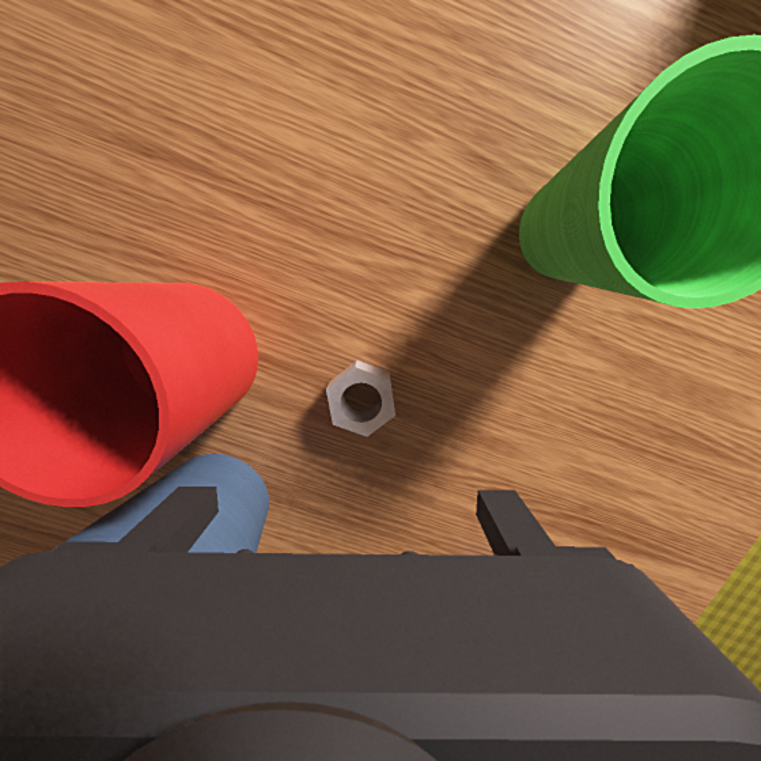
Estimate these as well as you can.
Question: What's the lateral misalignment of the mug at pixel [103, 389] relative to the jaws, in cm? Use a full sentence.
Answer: The side-to-side move that centers the gripper on the mug at pixel [103, 389] is 11.7 cm left.

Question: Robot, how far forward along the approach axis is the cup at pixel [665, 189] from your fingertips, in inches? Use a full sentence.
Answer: The approach-axis offset between the TCP and the cup at pixel [665, 189] is 1.6 in.

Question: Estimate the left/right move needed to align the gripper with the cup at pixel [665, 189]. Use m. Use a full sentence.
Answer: The sideways correction needed to align the end effector with the cup at pixel [665, 189] is 0.124 m right.

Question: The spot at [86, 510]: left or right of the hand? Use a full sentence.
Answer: To bring the tool in line with the spot at [86, 510], nudge it left.

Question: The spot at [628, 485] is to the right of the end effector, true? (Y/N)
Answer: Y.

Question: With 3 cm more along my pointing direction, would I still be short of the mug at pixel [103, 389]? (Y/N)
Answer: Y.

